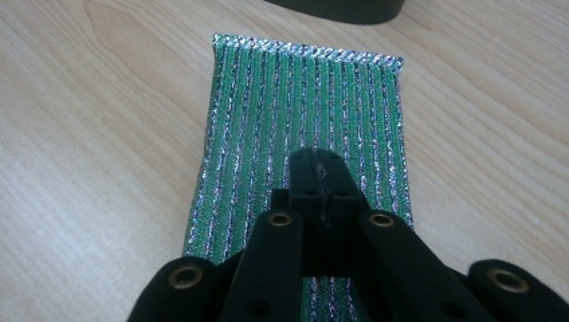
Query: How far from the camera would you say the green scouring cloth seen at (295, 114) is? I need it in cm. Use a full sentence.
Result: The green scouring cloth seen at (295, 114) lies at roughly 14.2 cm from the camera.
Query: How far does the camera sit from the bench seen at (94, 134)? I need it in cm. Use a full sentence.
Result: In camera coordinates, the bench seen at (94, 134) has a depth of 12.8 cm.
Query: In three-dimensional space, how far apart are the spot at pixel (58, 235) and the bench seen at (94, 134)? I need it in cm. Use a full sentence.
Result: Taking depth into account, the spot at pixel (58, 235) and the bench seen at (94, 134) are 4.4 cm apart.
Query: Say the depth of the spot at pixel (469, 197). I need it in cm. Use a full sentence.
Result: The spot at pixel (469, 197) appears at a camera distance of 13.6 cm.
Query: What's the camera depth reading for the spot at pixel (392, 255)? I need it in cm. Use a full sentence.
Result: The spot at pixel (392, 255) lies at roughly 6.0 cm from the camera.
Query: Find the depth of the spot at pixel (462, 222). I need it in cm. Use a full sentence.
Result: By my estimate, the spot at pixel (462, 222) is 13.1 cm from the camera.
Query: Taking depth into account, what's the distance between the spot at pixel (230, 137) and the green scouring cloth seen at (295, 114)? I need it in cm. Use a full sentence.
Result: A straight line from the spot at pixel (230, 137) to the green scouring cloth seen at (295, 114) would be 3.4 cm long.
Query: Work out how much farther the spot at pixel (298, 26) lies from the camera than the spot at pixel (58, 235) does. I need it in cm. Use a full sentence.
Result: The front-to-back separation from the spot at pixel (58, 235) back to the spot at pixel (298, 26) is 5.4 cm.
